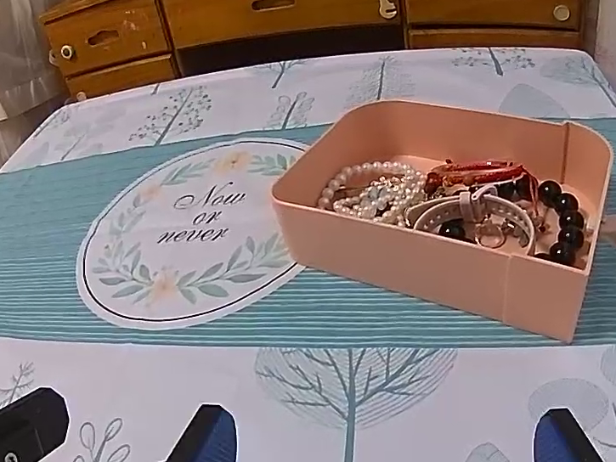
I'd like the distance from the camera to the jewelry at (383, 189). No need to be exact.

Approximately 13 in

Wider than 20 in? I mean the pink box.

No

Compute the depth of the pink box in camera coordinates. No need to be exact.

Approximately 10 in

